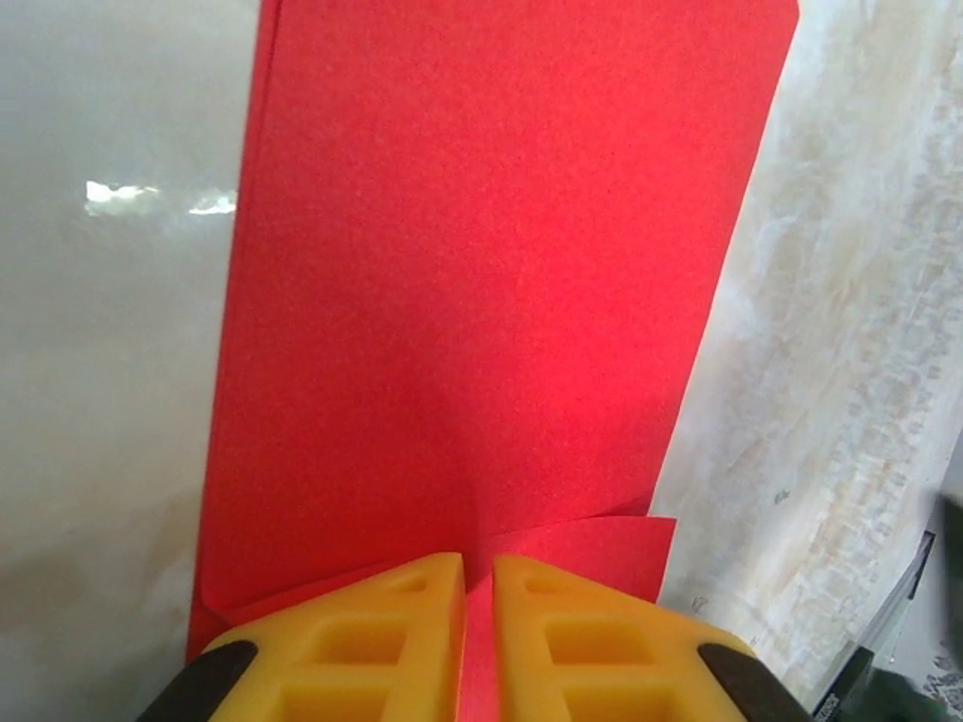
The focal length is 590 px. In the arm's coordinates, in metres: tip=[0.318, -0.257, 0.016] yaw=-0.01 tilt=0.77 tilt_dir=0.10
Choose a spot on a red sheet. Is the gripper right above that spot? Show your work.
Red sheet: pixel (492, 188)
Going straight down, the gripper lands at: (468, 575)
Gap right in the image ≈ 0.003 m
Gap up in the image ≈ 0.059 m
Image right, in the arm's axes = (cos(yaw), sin(yaw)) = (cos(-0.01), sin(-0.01)) = (1.000, -0.010)
Image up, in the arm's axes = (-sin(yaw), cos(yaw)) = (0.010, 1.000)
Move = gap right × image right + gap up × image up = 0.003 × (1.000, -0.010) + 0.059 × (0.010, 1.000) = (0.004, 0.059) m
New position = tip + move = (0.318, -0.257) + (0.004, 0.059) = (0.322, -0.198) m
Distance to move = √(0.004² + 0.059²) = 0.059 m
Lined up (within 0.02 m)? 0.059 ≥ 0.02, so no
